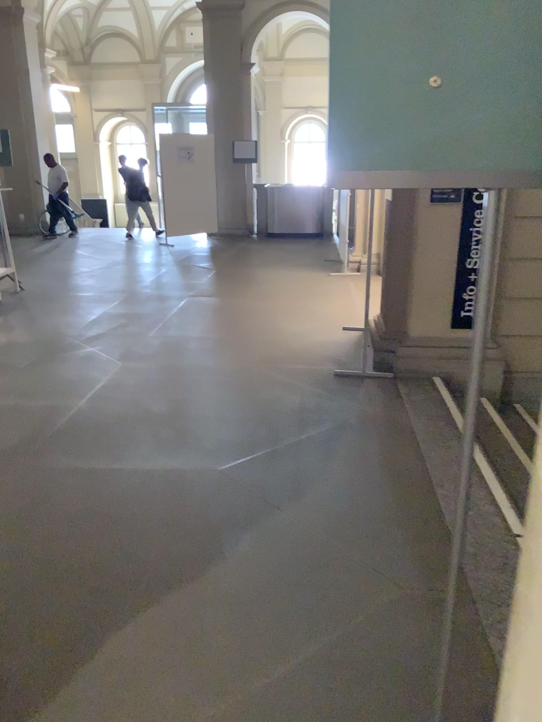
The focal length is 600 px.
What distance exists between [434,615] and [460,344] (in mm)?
2489

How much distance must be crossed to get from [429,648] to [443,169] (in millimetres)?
1567

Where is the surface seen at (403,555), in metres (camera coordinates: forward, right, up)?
(2.32, 0.51, -0.76)

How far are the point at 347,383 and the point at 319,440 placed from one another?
0.88m

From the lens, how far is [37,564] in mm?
2287

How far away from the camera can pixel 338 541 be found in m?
2.42

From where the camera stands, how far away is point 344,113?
2.78 feet

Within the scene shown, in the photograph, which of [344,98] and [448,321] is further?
[448,321]

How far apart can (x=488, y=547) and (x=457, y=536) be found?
134 centimetres

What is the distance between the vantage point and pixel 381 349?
436cm

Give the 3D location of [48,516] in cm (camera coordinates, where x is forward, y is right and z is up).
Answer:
(260, -97, -68)

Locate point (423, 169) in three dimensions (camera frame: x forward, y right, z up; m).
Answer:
(0.87, 0.22, 0.27)

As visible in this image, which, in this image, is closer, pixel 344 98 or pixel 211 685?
pixel 344 98

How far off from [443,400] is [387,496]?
1230 mm

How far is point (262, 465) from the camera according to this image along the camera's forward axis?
9.94 feet

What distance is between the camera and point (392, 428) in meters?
3.43

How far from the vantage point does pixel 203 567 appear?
2.28 m

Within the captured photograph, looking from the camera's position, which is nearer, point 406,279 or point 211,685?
point 211,685

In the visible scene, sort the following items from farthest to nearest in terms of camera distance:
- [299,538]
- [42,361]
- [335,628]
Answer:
[42,361] > [299,538] > [335,628]

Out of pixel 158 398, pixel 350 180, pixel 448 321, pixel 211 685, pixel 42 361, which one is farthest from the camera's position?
pixel 42 361

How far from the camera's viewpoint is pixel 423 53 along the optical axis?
2.72 ft

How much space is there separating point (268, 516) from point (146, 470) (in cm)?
72

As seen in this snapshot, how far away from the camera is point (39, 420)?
3.59 m
